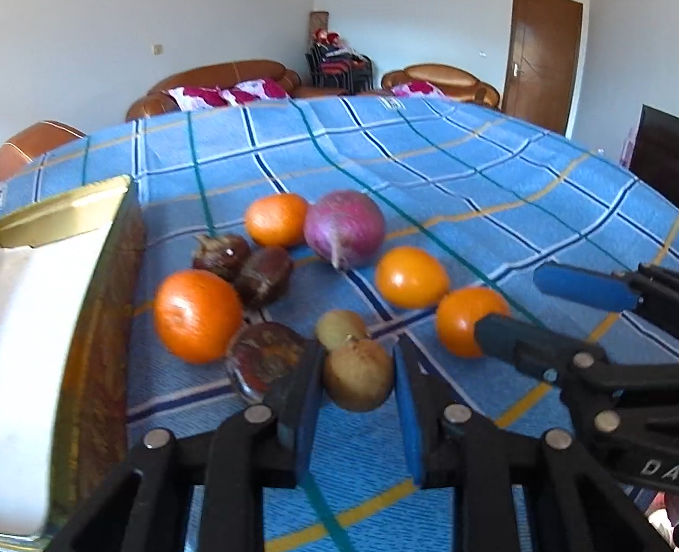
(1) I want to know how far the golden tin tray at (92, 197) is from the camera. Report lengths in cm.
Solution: 23.3
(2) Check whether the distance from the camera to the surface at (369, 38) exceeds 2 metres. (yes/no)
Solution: yes
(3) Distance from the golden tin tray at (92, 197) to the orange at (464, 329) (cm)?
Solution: 30.5
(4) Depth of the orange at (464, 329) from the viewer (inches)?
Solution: 5.8
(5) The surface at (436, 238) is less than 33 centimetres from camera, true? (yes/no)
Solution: yes
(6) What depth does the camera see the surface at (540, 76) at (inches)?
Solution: 118.2
